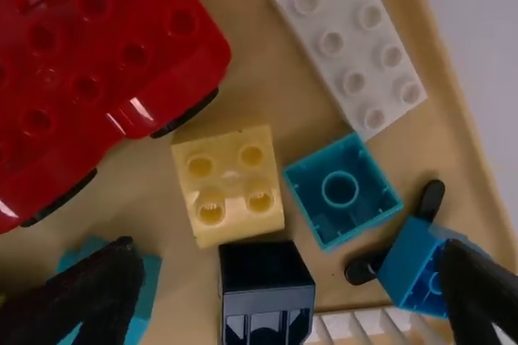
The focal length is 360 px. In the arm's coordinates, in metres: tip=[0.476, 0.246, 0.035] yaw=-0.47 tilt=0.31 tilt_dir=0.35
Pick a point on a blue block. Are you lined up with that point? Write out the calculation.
Blue block: at (421, 264)
Going straight down, the gripper lands at: (268, 207)
Error right in the image ~ 0.060 m
Error up in the image ~ -0.029 m
Image right, in the arm's axes = (cos(yaw), sin(yaw)) = (cos(-0.47), sin(-0.47)) = (0.892, -0.453)
Image up, in the arm's axes = (-sin(yaw), cos(yaw)) = (0.453, 0.892)
Move = error right * image right + error up * image up = 0.060 * (0.892, -0.453) + (-0.029) * (0.453, 0.892) = (0.040, -0.053) m
New position = tip + move = (0.476, 0.246) + (0.040, -0.053) = (0.516, 0.193) m
Distance to move = sqrt(0.040**2 + (-0.053)**2) = 0.066 m
Lined up (within 0.02 m)? 0.066 >= 0.02, so no
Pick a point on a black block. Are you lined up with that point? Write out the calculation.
Black block: at (267, 281)
Going straight down, the gripper lands at: (268, 207)
Error right in the image ~ -0.002 m
Error up in the image ~ -0.027 m
Image right, in the arm's axes = (cos(yaw), sin(yaw)) = (cos(-0.47), sin(-0.47)) = (0.892, -0.453)
Image up, in the arm's axes = (-sin(yaw), cos(yaw)) = (0.453, 0.892)
Move = error right * image right + error up * image up = -0.002 * (0.892, -0.453) + (-0.027) * (0.453, 0.892) = (-0.014, -0.023) m
New position = tip + move = (0.476, 0.246) + (-0.014, -0.023) = (0.462, 0.223) m
Distance to move = sqrt((-0.014)**2 + (-0.023)**2) = 0.027 m
Lined up (within 0.02 m)? 0.027 >= 0.02, so no
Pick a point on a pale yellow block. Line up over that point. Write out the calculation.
Pale yellow block: at (240, 212)
Going straight down, the gripper lands at: (268, 207)
Error right in the image ~ -0.009 m
Error up in the image ~ -0.001 m
Image right, in the arm's axes = (cos(yaw), sin(yaw)) = (cos(-0.47), sin(-0.47)) = (0.892, -0.453)
Image up, in the arm's axes = (-sin(yaw), cos(yaw)) = (0.453, 0.892)
Move = error right * image right + error up * image up = -0.009 * (0.892, -0.453) + (-0.001) * (0.453, 0.892) = (-0.008, 0.003) m
New position = tip + move = (0.476, 0.246) + (-0.008, 0.003) = (0.468, 0.249) m
Distance to move = sqrt((-0.008)**2 + 0.003**2) = 0.009 m
Lined up to begin with (within 0.02 m)? 0.009 < 0.02, so yes
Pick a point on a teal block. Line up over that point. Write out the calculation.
Teal block: at (344, 189)
Going straight down, the gripper lands at: (268, 207)
Error right in the image ~ 0.030 m
Error up in the image ~ 0.002 m
Image right, in the arm's axes = (cos(yaw), sin(yaw)) = (cos(-0.47), sin(-0.47)) = (0.892, -0.453)
Image up, in the arm's axes = (-sin(yaw), cos(yaw)) = (0.453, 0.892)
Move = error right * image right + error up * image up = 0.030 * (0.892, -0.453) + 0.002 * (0.453, 0.892) = (0.028, -0.012) m
New position = tip + move = (0.476, 0.246) + (0.028, -0.012) = (0.504, 0.234) m
Distance to move = sqrt(0.028**2 + (-0.012)**2) = 0.030 m
Lined up to begin with (within 0.02 m)? 0.030 >= 0.02, so no
